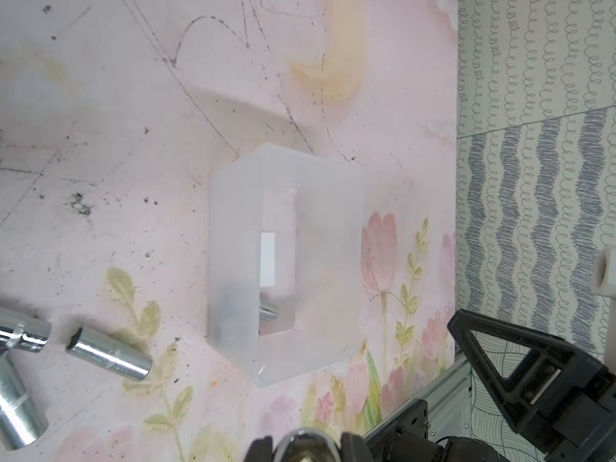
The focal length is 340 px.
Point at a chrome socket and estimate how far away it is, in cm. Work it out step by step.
Location: (92, 346)
Endpoints: (72, 337), (149, 371)
Apparent size = √((149 - 72)² + (371 - 337)²) = 84 px
True size ≈ 4.8 cm
Distance = focal length × true size / apparent size = 340 × 4.8 / 84 = 19.4 cm
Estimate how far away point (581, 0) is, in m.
0.518
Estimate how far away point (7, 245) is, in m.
0.182
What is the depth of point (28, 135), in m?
0.186
